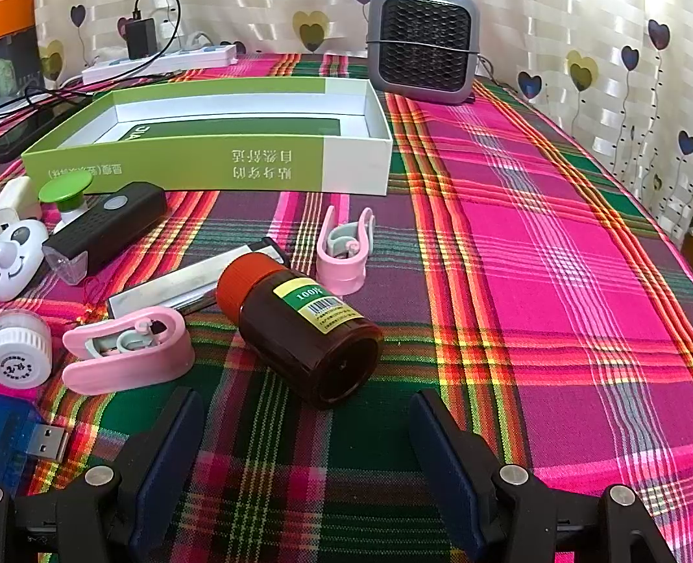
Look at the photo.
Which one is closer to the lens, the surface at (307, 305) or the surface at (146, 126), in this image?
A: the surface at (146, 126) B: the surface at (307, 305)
B
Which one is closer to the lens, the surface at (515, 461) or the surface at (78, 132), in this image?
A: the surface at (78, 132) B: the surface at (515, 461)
B
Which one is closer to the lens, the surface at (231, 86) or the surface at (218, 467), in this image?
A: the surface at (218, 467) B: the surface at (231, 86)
A
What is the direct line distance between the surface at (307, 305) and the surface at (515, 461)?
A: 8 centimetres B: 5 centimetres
A
